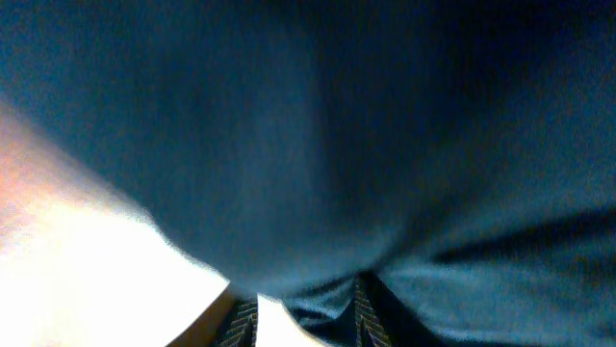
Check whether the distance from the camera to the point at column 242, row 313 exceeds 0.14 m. no
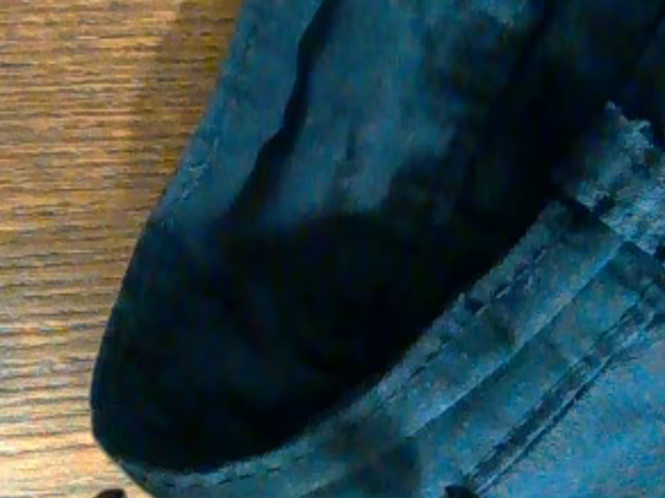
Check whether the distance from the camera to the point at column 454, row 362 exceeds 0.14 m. no
